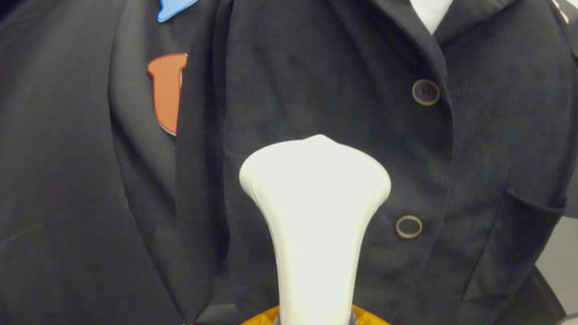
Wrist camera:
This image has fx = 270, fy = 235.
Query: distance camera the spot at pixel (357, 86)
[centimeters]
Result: Roughly 20 cm.
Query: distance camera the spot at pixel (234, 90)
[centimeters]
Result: Roughly 23 cm.
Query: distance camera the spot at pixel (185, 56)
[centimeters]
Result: Roughly 65 cm.
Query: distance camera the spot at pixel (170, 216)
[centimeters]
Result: Roughly 80 cm.
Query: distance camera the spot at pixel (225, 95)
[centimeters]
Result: Roughly 24 cm.
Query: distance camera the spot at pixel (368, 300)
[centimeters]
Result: Roughly 23 cm.
